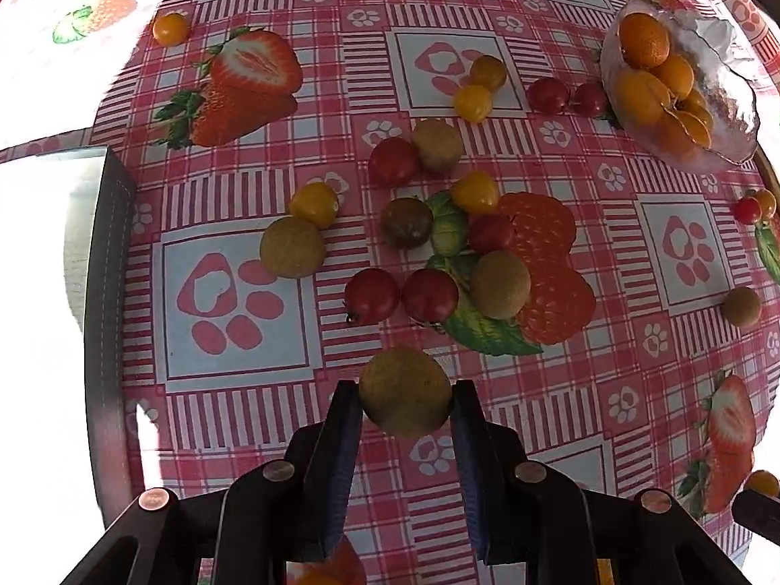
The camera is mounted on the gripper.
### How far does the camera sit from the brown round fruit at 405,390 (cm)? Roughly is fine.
11

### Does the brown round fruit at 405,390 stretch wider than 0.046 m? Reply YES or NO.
NO

